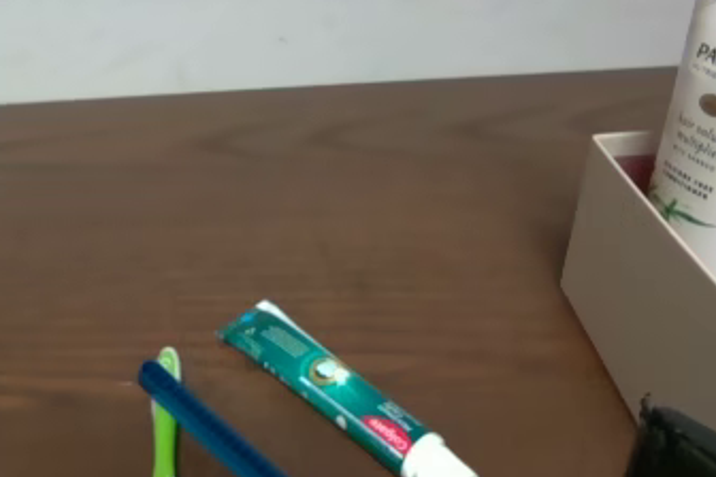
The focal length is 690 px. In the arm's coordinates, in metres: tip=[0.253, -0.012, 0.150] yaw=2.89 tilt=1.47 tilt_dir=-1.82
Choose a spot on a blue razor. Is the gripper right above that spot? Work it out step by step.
Blue razor: pixel (235, 454)
Where the gripper would land: below the image
Error right in the image ≈ -0.021 m
Error up in the image ≈ 0.118 m
Image right, in the arm's axes = (cos(yaw), sin(yaw)) = (cos(2.89), sin(2.89)) = (-0.969, 0.249)
Image up, in the arm's axes = (-sin(yaw), cos(yaw)) = (-0.249, -0.969)
Move = error right × image right + error up × image up = -0.021 × (-0.969, 0.249) + 0.118 × (-0.249, -0.969) = (-0.009, -0.120) m
Target = tip + move = (0.253, -0.012) + (-0.009, -0.120) = (0.244, -0.132) m
Distance to move = √((-0.009)² + (-0.120)²) = 0.120 m
Lined up (within 0.02 m)? 0.120 ≥ 0.02, so no
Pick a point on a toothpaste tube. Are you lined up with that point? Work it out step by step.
Toothpaste tube: pixel (342, 405)
Where the gripper would land: below the image
Error right in the image ≈ 0.022 m
Error up in the image ≈ 0.138 m
Image right, in the arm's axes = (cos(yaw), sin(yaw)) = (cos(2.89), sin(2.89)) = (-0.969, 0.249)
Image up, in the arm's axes = (-sin(yaw), cos(yaw)) = (-0.249, -0.969)
Move = error right × image right + error up × image up = 0.022 × (-0.969, 0.249) + 0.138 × (-0.249, -0.969) = (-0.056, -0.128) m
Target = tip + move = (0.253, -0.012) + (-0.056, -0.128) = (0.197, -0.140) m
Distance to move = √((-0.056)² + (-0.128)²) = 0.140 m
Lined up (within 0.02 m)? 0.140 ≥ 0.02, so no
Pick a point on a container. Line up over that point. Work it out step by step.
Container: pixel (706, 350)
Where the gripper would land: below the image
Error right in the image ≈ 0.144 m
Error up in the image ≈ 0.110 m
Image right, in the arm's axes = (cos(yaw), sin(yaw)) = (cos(2.89), sin(2.89)) = (-0.969, 0.249)
Image up, in the arm's axes = (-sin(yaw), cos(yaw)) = (-0.249, -0.969)
Move = error right × image right + error up × image up = 0.144 × (-0.969, 0.249) + 0.110 × (-0.249, -0.969) = (-0.167, -0.071) m
Target = tip + move = (0.253, -0.012) + (-0.167, -0.071) = (0.086, -0.083) m
Distance to move = √((-0.167)² + (-0.071)²) = 0.181 m
Lined up before the move (within 0.02 m)? 0.181 ≥ 0.02, so no
